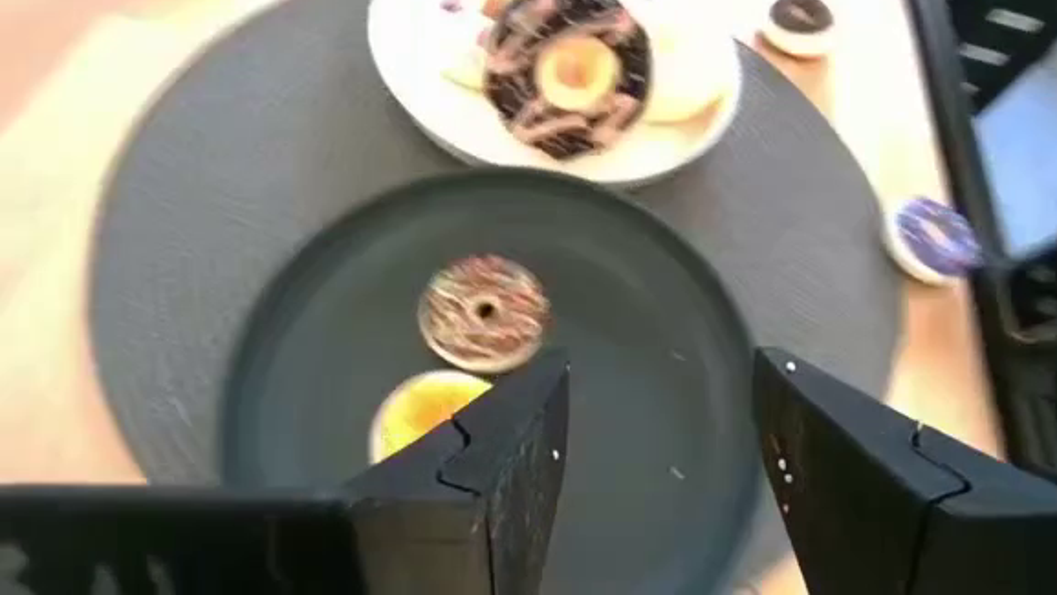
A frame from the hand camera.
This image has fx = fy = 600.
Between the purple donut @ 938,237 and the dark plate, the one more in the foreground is the dark plate.
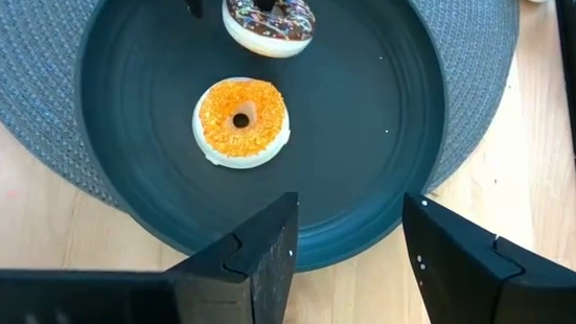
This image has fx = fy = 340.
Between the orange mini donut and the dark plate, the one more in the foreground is the orange mini donut.
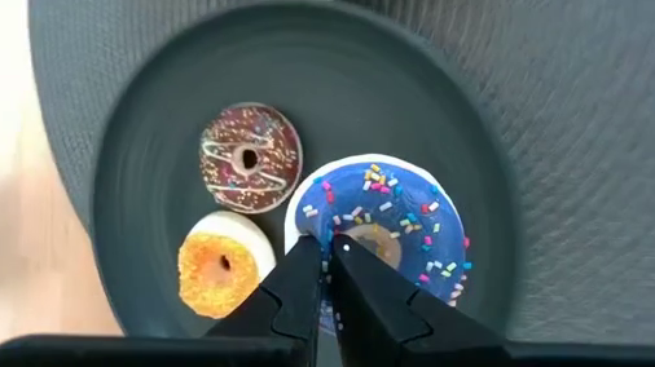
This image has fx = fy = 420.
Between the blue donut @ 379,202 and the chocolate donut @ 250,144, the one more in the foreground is the blue donut.
